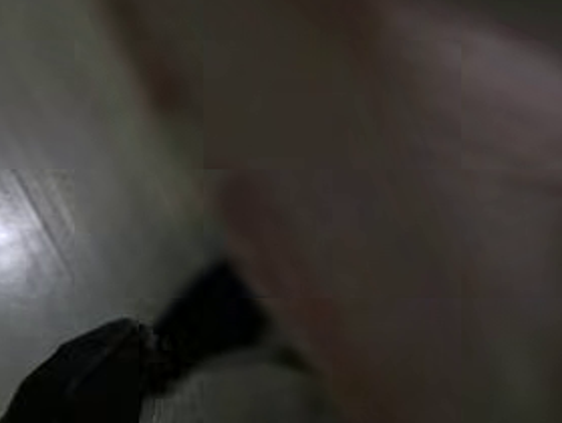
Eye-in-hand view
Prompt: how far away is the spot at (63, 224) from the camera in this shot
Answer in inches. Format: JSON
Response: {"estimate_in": 22.5}

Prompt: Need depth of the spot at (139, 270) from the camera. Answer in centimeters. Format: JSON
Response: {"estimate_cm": 57.5}

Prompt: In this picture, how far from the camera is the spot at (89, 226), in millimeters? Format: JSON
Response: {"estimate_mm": 571}

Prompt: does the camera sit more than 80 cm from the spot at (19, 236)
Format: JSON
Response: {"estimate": false}

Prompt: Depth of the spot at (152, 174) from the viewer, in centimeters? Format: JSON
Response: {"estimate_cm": 56.7}

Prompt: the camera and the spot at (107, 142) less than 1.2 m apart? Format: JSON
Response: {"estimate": true}

